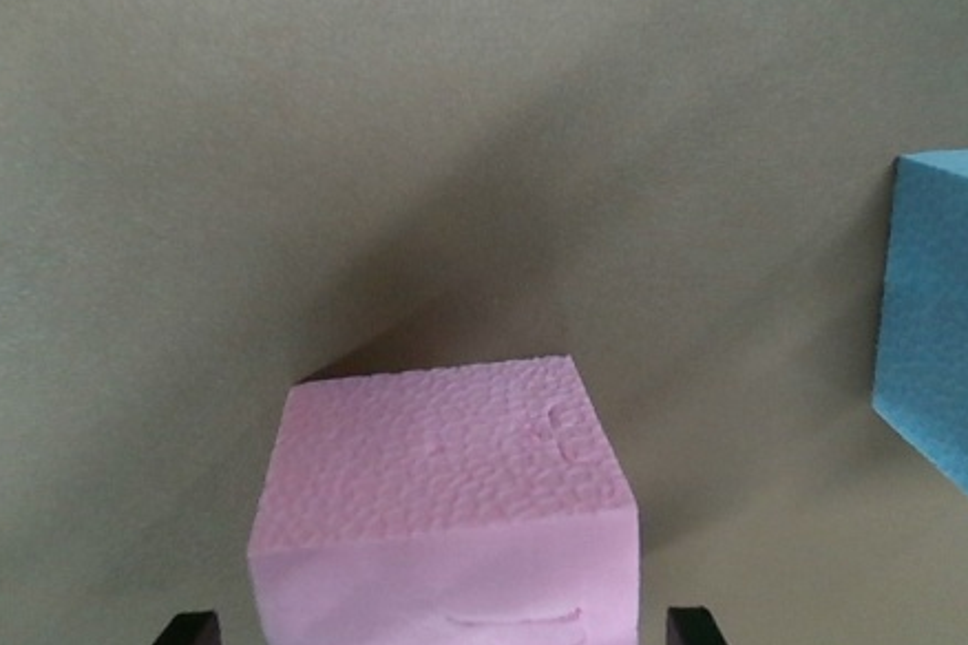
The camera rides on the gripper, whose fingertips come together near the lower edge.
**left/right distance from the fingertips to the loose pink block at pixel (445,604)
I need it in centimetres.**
Right: 0.2 centimetres.

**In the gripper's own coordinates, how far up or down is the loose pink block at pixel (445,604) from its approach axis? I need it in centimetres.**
Up: 2.1 centimetres.

